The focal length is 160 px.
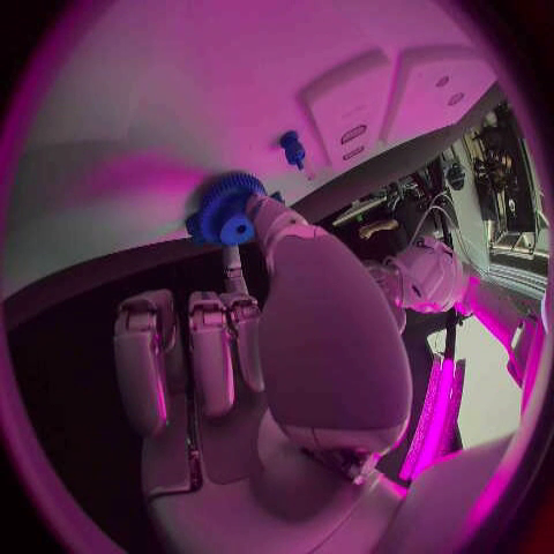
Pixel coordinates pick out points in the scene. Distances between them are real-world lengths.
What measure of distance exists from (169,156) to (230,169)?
48 mm

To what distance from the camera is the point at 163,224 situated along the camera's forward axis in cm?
11.7

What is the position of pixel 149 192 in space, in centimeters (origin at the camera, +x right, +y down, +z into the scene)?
(-7.9, -4.3, 7.5)

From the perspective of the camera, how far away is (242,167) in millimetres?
110

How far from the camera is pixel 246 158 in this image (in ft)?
0.332

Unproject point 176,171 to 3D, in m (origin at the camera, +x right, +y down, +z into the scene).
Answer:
(-0.060, -0.052, 0.076)

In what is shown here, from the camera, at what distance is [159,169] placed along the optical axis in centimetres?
6.7

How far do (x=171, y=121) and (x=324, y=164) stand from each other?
16.3 centimetres

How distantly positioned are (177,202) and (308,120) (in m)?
0.109

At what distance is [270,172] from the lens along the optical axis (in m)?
0.134

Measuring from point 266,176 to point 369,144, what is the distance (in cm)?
11.8

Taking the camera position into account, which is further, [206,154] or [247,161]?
[247,161]

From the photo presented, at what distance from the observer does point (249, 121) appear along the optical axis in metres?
0.071

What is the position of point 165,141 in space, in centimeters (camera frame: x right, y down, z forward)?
(-5.3, -5.3, 5.4)

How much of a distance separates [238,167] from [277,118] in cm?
4.4

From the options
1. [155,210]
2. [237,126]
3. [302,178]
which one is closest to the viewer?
[237,126]

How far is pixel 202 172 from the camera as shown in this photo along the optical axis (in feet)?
0.298

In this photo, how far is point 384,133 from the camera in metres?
0.108

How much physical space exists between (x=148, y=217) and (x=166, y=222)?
0.073 feet

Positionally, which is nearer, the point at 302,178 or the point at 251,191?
the point at 251,191

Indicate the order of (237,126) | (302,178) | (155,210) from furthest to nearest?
(302,178)
(155,210)
(237,126)

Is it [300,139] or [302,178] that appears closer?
[300,139]

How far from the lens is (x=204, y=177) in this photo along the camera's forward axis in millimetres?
97
